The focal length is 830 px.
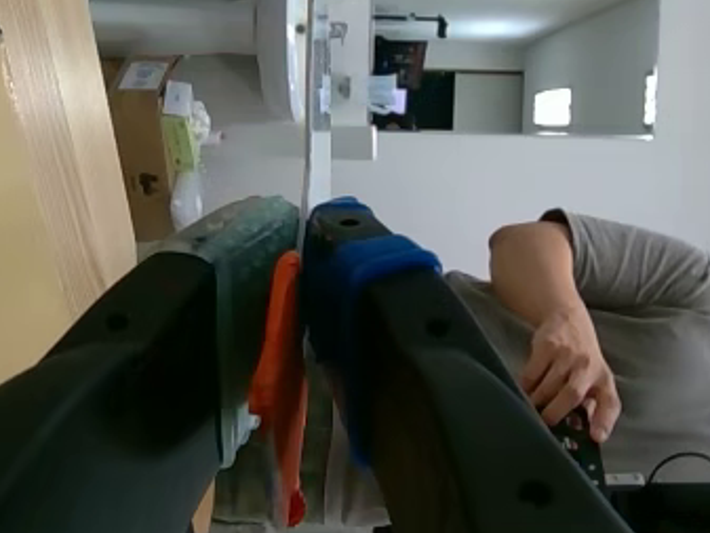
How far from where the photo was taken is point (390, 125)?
2.507 meters

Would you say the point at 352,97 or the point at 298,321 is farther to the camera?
the point at 352,97

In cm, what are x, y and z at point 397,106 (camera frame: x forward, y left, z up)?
(248.1, -12.9, 48.8)

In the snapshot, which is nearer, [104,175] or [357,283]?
[357,283]

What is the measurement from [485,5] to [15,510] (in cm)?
272.4

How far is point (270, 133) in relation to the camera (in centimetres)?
250.0

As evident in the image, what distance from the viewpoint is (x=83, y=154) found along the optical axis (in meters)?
0.511

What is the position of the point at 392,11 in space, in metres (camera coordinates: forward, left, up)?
(2.591, -0.122, 0.818)

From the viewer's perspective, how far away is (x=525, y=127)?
2684 millimetres

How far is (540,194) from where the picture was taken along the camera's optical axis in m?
2.453

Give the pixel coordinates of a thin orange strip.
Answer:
(279, 376)

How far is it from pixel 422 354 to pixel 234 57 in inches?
96.54

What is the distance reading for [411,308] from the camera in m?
0.097

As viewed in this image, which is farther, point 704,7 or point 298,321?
point 704,7

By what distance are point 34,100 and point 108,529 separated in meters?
0.403

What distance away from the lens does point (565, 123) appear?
8.772ft

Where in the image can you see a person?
(641, 344)

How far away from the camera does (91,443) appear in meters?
0.077

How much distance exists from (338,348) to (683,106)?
8.199ft
